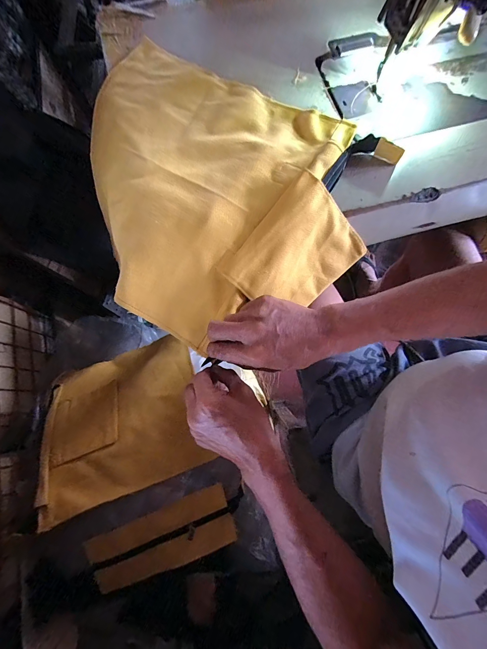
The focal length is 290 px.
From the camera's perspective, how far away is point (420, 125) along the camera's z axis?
1.363 feet

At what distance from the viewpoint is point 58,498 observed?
0.573 metres

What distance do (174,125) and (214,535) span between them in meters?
0.711

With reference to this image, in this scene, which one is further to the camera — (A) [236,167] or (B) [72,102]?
(B) [72,102]

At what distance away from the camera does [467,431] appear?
0.838 ft

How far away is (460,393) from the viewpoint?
0.303 m

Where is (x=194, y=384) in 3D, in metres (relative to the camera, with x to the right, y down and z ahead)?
(-0.055, 0.069, 0.334)

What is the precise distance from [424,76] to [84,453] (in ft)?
2.939

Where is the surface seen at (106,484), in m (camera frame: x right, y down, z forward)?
(-0.267, 0.314, 0.572)

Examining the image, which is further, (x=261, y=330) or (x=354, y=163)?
(x=354, y=163)

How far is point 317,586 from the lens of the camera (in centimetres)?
27.1

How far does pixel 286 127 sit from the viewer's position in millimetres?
406

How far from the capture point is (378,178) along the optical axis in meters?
0.395

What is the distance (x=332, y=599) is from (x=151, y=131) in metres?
0.572

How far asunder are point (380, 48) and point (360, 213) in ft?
1.009

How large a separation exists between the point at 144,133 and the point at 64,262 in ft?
1.443

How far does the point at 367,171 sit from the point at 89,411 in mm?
705

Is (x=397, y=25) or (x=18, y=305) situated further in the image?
(x=18, y=305)

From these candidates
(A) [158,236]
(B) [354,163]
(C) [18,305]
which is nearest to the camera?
(A) [158,236]

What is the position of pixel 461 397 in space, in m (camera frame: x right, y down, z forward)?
(0.220, 0.074, 0.296)

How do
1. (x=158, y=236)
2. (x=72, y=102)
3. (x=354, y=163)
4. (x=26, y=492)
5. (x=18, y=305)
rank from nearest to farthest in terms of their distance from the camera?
(x=158, y=236) → (x=354, y=163) → (x=26, y=492) → (x=18, y=305) → (x=72, y=102)

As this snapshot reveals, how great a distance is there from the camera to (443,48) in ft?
1.499

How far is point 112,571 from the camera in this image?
22.57 inches
